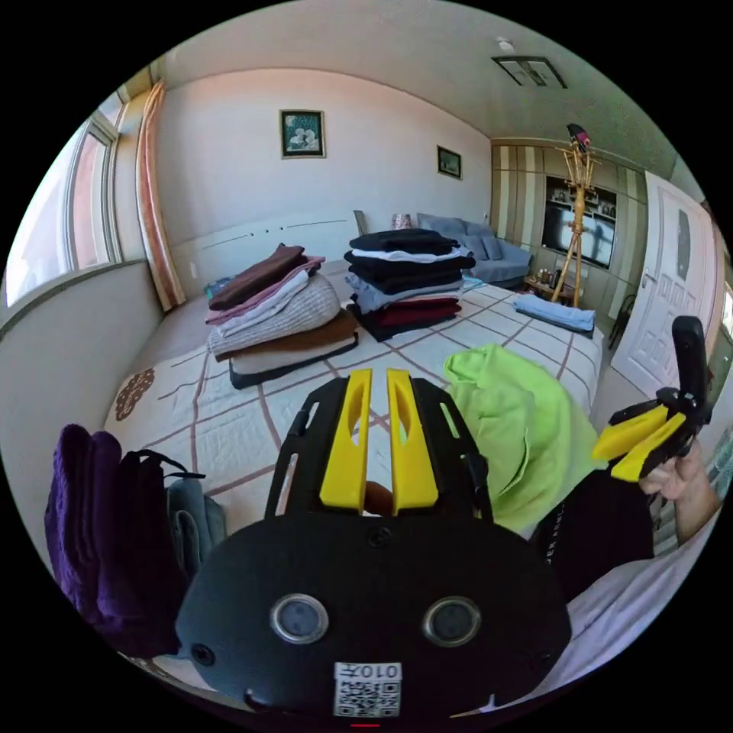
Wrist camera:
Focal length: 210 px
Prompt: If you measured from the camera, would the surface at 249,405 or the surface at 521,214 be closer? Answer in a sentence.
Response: Of the two, the surface at 249,405 and the surface at 521,214, the one nearest the camera is the surface at 249,405.

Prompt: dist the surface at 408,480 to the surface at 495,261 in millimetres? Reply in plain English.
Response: Straight-line distance, the surface at 408,480 to the surface at 495,261: 4230 millimeters.

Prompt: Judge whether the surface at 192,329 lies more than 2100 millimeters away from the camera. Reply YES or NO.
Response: NO

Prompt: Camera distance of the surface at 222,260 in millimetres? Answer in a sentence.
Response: The surface at 222,260 has a depth from the camera of 1825 millimeters.

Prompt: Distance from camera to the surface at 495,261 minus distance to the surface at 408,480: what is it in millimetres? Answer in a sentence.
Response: The difference in camera distance, the surface at 495,261 minus the surface at 408,480, is 2987 millimeters.

